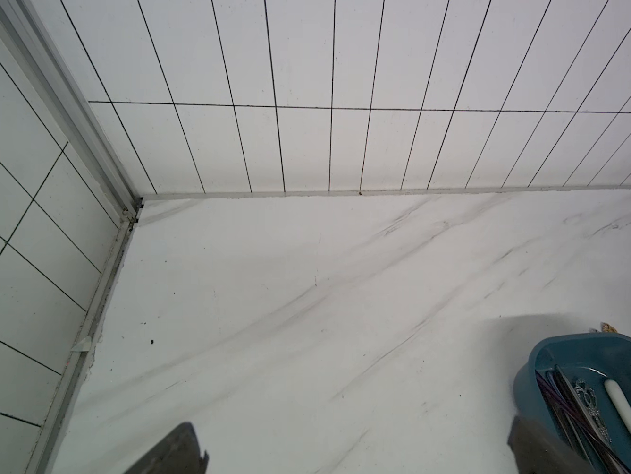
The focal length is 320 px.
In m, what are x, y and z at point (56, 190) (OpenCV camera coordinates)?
(-0.316, -0.052, 0.429)

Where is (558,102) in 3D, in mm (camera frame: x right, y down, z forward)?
(380, -196, 469)

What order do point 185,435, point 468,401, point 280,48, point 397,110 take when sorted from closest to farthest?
point 185,435 → point 468,401 → point 280,48 → point 397,110

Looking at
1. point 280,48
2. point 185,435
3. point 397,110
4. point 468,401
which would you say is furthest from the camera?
point 397,110

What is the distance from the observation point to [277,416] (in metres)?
0.34

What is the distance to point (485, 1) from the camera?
376 millimetres

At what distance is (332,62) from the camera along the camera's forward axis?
0.42 meters

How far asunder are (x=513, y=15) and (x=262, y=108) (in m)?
0.34

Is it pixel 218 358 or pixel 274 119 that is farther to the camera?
pixel 274 119

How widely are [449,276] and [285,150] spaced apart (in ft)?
1.01

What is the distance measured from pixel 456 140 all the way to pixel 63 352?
609mm

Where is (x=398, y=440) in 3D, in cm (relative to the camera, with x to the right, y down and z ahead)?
(9.0, 20.4, 32.2)

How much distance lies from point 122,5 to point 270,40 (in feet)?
0.52

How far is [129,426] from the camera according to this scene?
1.101 ft

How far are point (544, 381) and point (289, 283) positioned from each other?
32.9 cm

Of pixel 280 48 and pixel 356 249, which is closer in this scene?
pixel 280 48

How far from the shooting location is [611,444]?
30.4 cm

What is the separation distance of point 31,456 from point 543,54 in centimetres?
76.3

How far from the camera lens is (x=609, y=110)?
480 millimetres

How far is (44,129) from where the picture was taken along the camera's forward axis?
16.43 inches

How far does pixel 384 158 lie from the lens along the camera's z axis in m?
0.52

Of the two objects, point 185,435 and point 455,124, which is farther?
point 455,124

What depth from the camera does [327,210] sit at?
20.47 inches
